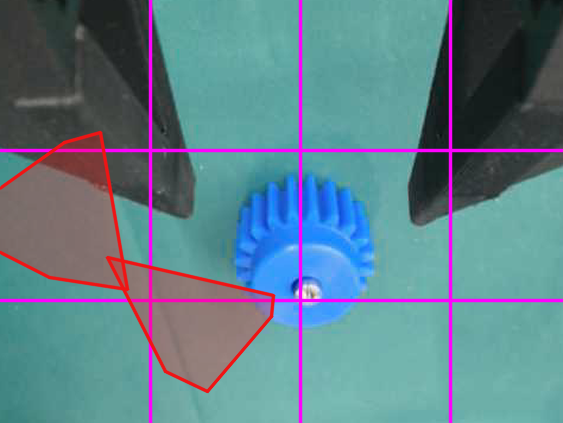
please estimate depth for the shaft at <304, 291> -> 339 millimeters.
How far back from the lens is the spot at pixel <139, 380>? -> 438 millimeters.
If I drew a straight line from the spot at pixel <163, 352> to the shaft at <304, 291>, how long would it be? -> 122 millimeters.
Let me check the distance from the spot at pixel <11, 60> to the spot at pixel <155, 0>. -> 237 millimeters.
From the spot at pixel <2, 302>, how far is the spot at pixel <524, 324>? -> 277 millimeters.
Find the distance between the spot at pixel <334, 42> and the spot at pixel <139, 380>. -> 227 millimeters.
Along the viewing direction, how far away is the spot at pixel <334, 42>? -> 322 millimeters.
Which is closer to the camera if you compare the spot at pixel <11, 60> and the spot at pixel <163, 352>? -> The spot at pixel <11, 60>.
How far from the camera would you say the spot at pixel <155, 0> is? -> 310 millimeters.
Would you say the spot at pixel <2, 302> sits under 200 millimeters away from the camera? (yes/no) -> No.
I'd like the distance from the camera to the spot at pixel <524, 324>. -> 415 millimeters.
